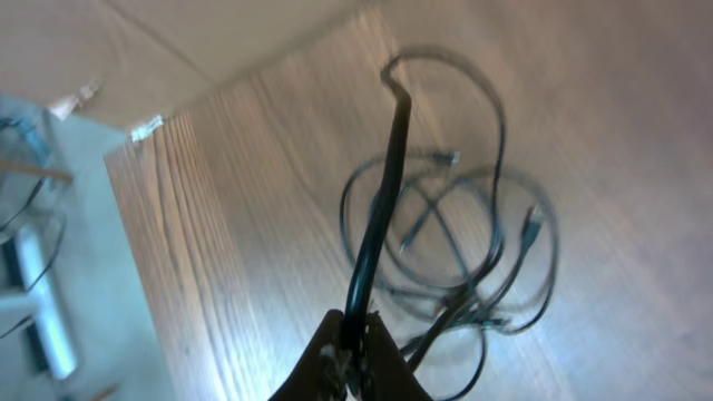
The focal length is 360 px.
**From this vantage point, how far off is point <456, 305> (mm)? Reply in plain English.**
I'd estimate 391 millimetres.

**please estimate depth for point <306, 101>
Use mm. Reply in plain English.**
Point <306, 101> sits about 454 millimetres away.

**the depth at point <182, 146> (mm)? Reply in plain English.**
Somewhere near 482 millimetres.

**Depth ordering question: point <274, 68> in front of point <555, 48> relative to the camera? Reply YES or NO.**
NO

